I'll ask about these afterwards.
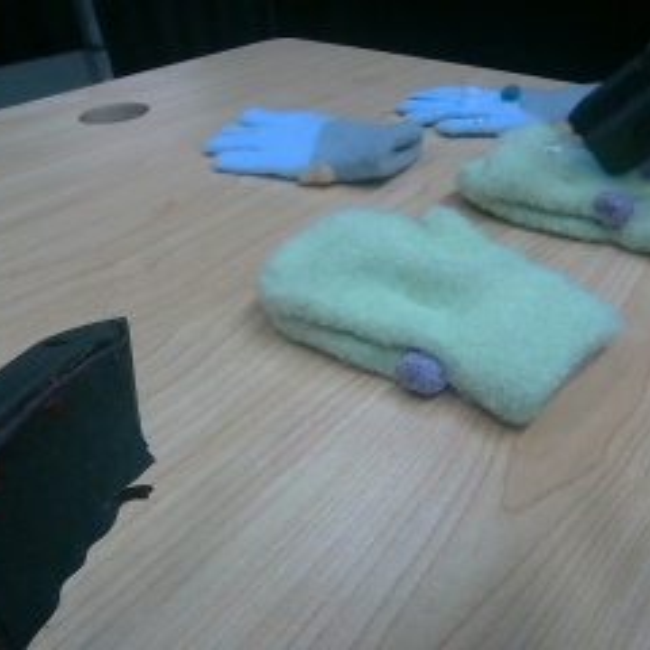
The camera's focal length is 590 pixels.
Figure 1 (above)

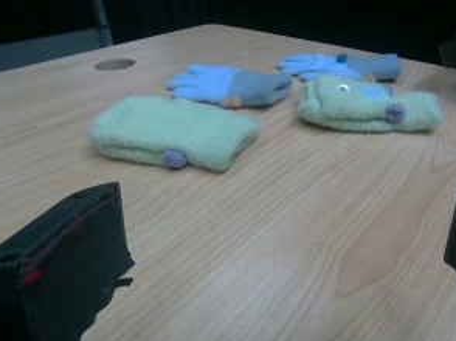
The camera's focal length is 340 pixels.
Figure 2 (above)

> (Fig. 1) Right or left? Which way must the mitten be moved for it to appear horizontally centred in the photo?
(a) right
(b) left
(b) left
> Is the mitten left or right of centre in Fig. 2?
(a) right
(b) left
(b) left
